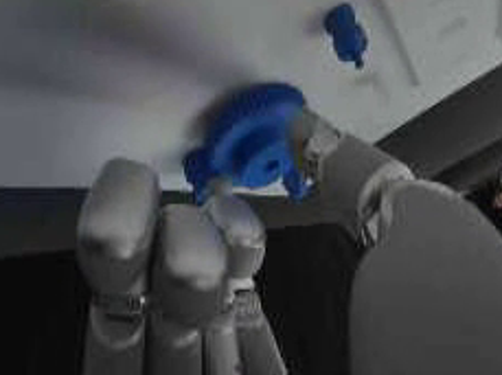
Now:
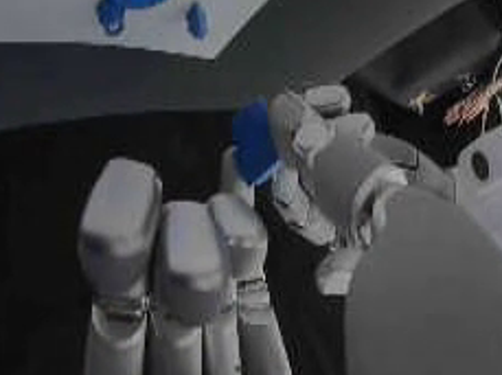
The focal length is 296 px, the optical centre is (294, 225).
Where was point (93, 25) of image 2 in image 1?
[177, 174]
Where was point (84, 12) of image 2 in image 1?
[171, 162]
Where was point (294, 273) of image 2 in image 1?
out of view
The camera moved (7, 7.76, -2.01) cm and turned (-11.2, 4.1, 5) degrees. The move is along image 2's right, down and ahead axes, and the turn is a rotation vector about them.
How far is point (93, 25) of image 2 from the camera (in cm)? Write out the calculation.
In image 1: (177, 174)
Lens distortion: too large to triangulate
Depth by eye ≈ 18.4 cm
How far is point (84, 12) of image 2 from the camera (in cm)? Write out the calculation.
In image 1: (171, 162)
Lens distortion: too large to triangulate
Depth by eye ≈ 16.8 cm
